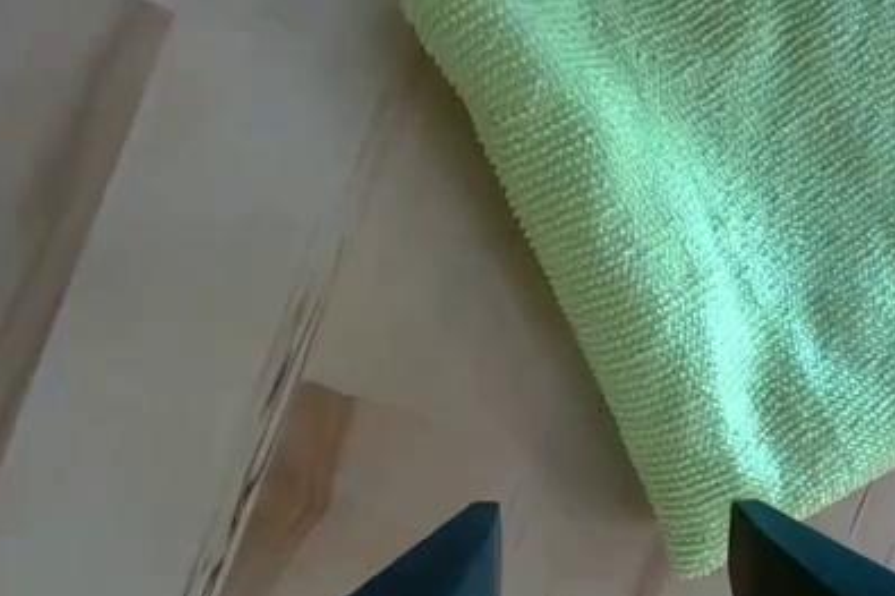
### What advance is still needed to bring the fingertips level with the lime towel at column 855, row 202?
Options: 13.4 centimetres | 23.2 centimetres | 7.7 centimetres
7.7 centimetres

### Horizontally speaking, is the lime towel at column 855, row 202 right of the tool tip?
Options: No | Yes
Yes

